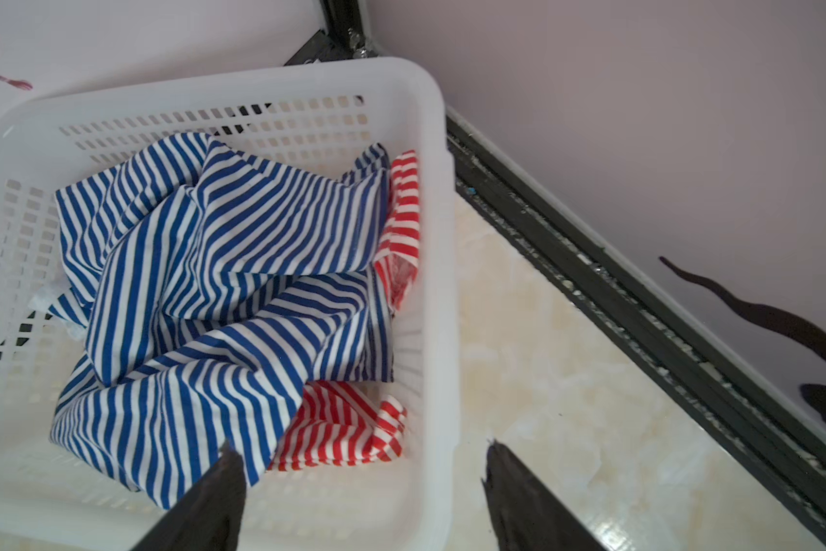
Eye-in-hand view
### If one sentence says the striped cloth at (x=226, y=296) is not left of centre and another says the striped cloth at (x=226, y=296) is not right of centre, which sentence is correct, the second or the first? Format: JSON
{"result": "the second"}

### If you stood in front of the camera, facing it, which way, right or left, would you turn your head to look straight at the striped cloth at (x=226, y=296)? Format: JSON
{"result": "right"}

